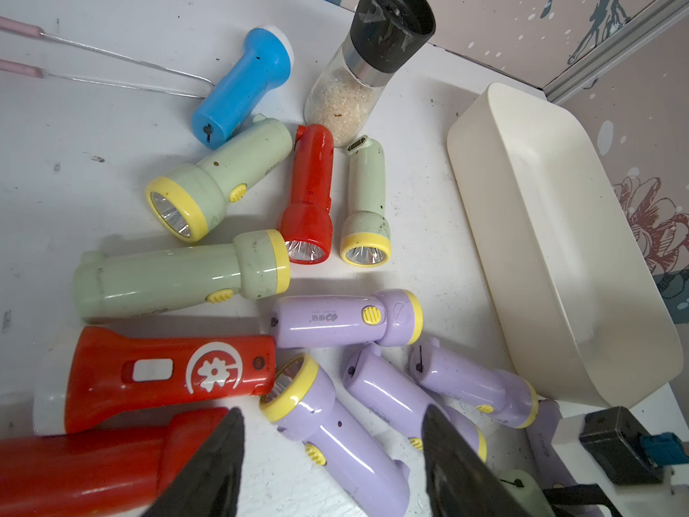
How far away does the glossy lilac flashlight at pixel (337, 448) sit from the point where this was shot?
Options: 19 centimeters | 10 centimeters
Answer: 19 centimeters
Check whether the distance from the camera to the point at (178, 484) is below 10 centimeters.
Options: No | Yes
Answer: Yes
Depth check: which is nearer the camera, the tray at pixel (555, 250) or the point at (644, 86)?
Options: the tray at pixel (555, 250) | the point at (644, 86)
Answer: the tray at pixel (555, 250)
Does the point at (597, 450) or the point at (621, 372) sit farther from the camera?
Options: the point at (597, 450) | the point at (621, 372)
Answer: the point at (621, 372)
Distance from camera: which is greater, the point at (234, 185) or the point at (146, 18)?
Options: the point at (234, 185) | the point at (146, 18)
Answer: the point at (146, 18)
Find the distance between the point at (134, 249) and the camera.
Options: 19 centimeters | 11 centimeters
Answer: 19 centimeters
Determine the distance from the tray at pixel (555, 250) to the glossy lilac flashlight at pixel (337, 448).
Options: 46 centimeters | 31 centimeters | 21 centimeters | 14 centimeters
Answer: 46 centimeters
